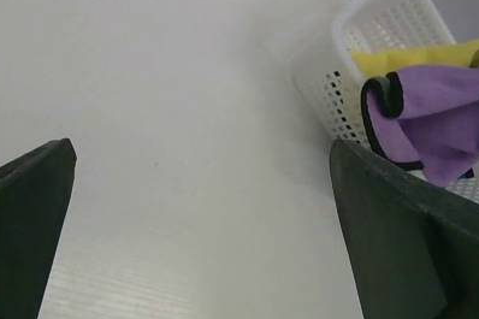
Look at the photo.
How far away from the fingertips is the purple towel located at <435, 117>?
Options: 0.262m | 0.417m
0.417m
